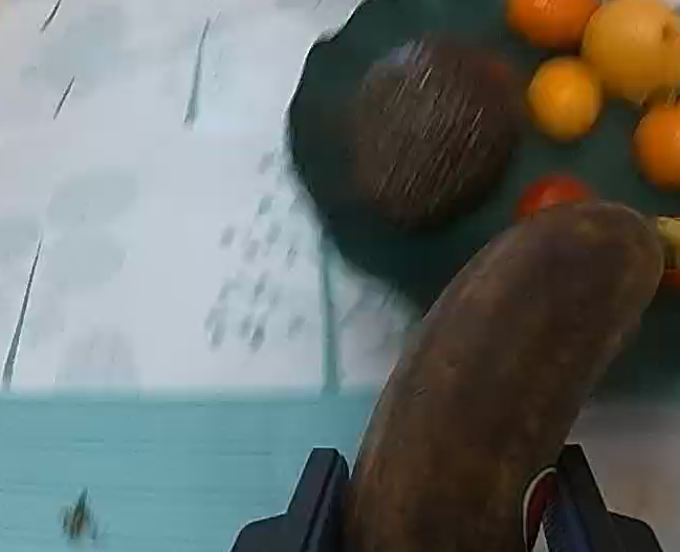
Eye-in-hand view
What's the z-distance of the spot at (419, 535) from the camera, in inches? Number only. 3.5
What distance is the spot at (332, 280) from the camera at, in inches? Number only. 9.4
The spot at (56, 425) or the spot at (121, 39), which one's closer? spot at (56, 425)
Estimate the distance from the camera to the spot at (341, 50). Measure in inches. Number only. 11.0
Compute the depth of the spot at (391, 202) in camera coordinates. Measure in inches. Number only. 8.6
